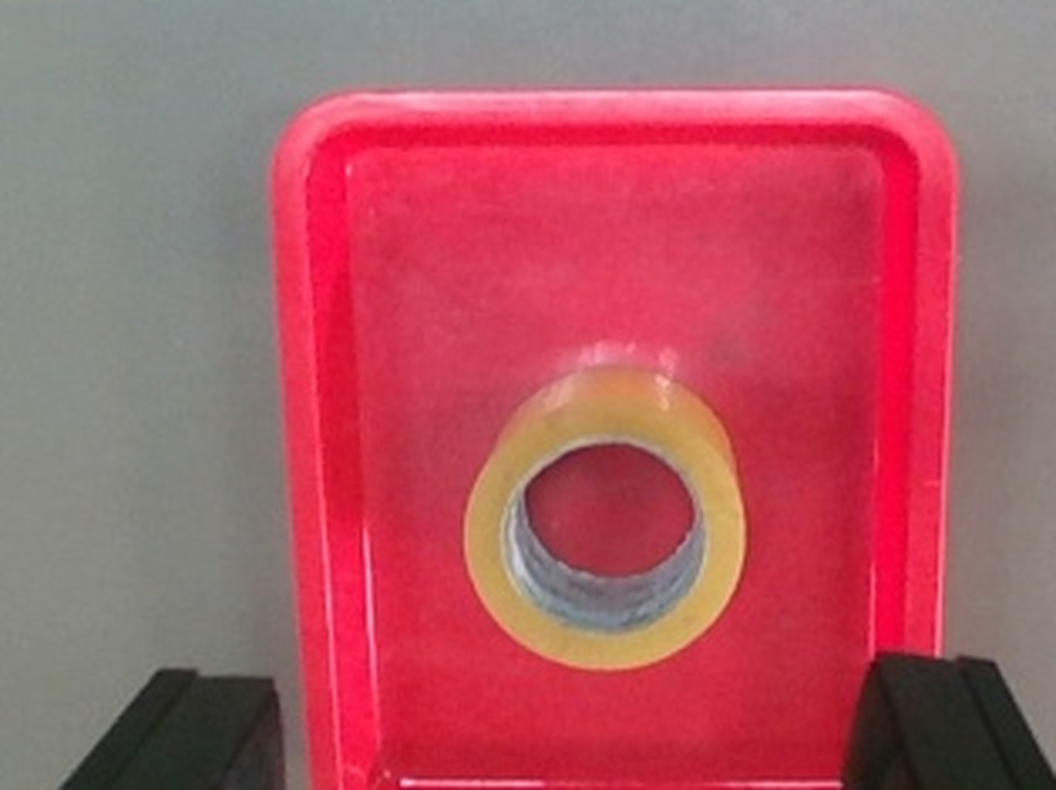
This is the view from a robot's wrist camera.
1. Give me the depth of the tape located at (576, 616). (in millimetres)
524 millimetres
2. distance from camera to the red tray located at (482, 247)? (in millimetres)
536 millimetres
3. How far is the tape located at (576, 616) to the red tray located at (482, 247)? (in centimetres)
15.5 centimetres
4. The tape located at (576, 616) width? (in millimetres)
108 millimetres
